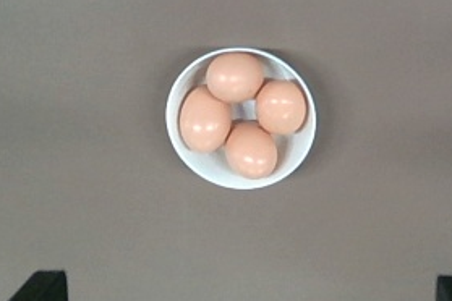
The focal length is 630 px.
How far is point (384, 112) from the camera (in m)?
0.540
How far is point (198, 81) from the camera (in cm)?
52.0
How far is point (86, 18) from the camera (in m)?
0.528
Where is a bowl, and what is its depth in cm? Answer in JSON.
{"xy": [209, 167], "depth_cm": 51.6}
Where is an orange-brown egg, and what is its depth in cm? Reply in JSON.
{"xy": [279, 102], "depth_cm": 49.2}
